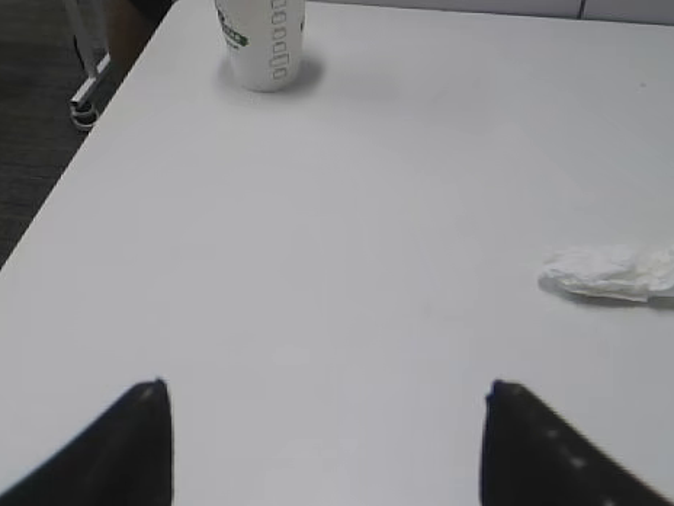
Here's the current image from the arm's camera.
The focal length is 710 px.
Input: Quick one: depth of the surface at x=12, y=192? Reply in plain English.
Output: The surface at x=12, y=192 has a depth from the camera of 1.570 m.
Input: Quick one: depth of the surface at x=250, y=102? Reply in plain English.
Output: The surface at x=250, y=102 has a depth from the camera of 0.597 m.
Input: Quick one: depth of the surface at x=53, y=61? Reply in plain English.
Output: The surface at x=53, y=61 has a depth from the camera of 1.918 m.
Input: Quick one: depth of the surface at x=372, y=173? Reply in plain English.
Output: The surface at x=372, y=173 has a depth from the camera of 0.538 m.
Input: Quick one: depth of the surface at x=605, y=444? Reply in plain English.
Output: The surface at x=605, y=444 has a depth from the camera of 0.387 m.
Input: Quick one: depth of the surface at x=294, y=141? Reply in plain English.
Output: The surface at x=294, y=141 has a depth from the camera of 0.563 m.
